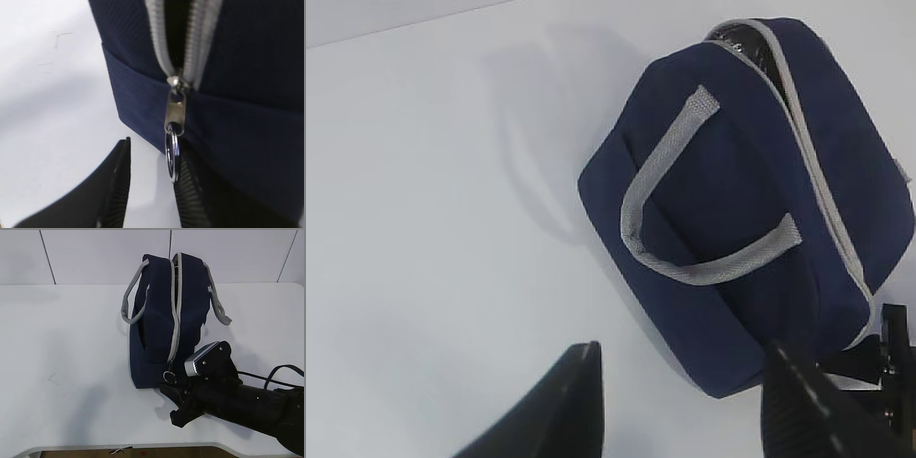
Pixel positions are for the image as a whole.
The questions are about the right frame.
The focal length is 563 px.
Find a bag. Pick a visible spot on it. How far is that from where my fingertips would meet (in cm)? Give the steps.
Where the fingertips would meet: pixel (684, 385), depth ≈ 12.0 cm
Bag: pixel (748, 208), depth ≈ 36.7 cm
Forward = object depth - fingertip depth = 36.7 - 12.0 = 24.7 cm
Right of the fingertips ≈ 4.7 cm
Down from the fingertips ≈ -4.9 cm
Straight-line distance = √(forward² + right² + down²) = √(24.7² + 4.7² + (-4.9)²) = 25.6 cm
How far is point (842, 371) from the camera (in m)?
0.437
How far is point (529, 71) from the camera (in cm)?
58.4
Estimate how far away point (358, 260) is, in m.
0.470
